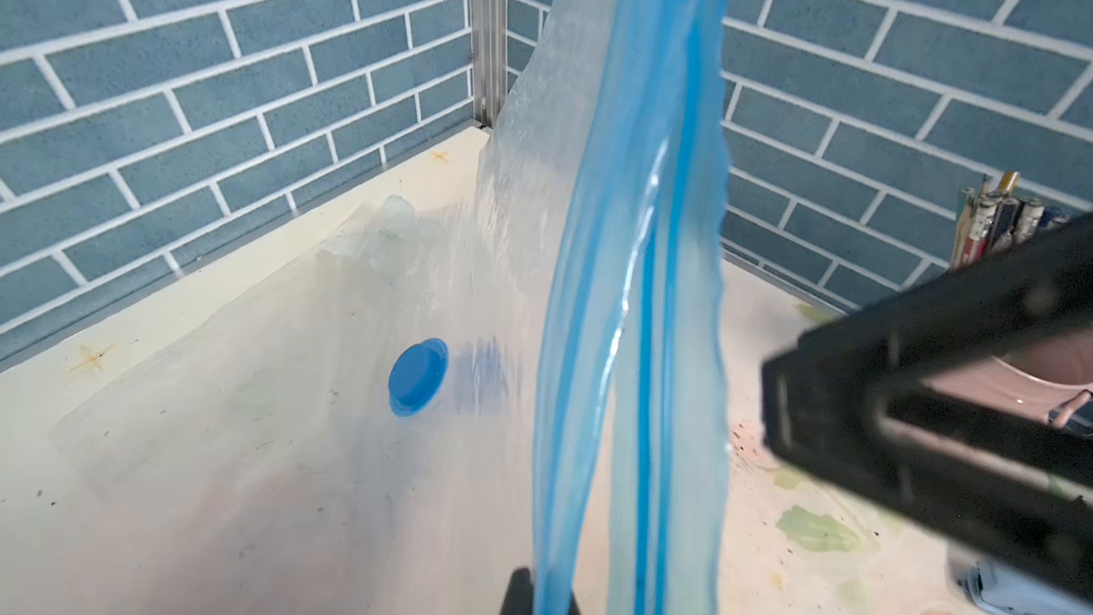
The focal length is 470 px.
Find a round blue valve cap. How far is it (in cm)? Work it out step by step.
Location: (419, 376)
Opposite edges: (393, 412), (440, 339)
Size in pixels = sqrt((440 - 393)**2 + (412 - 339)**2) = 87 px
Physical size ~ 6.5 cm
Distance from the camera = focal length * physical size / size in pixels = 470 * 6.5 / 87 = 35.1 cm
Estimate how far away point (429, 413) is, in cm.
34.7
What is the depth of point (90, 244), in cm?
38.0
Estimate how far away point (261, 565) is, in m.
0.277
